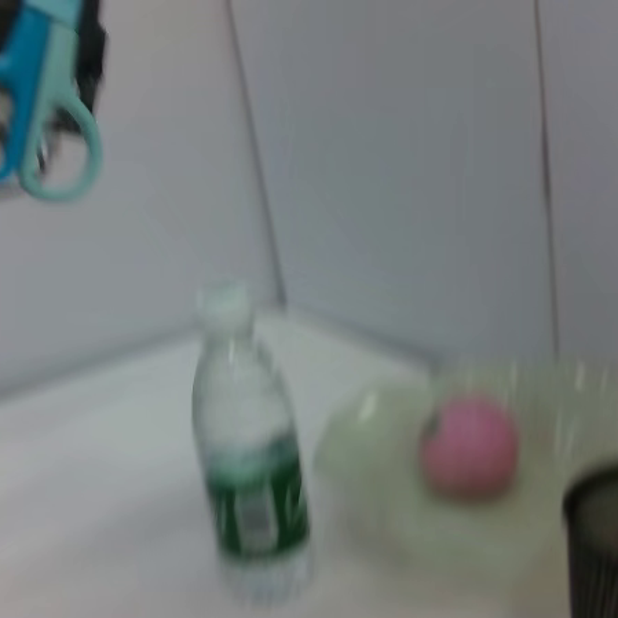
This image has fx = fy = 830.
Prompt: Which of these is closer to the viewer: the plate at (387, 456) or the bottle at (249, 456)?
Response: bottle

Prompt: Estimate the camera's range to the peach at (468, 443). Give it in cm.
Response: 53.4

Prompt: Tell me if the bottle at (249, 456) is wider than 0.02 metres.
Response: Yes

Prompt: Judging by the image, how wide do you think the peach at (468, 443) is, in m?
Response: 0.060

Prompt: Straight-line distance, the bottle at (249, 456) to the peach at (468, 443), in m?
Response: 0.157

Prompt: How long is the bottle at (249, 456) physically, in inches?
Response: 7.4

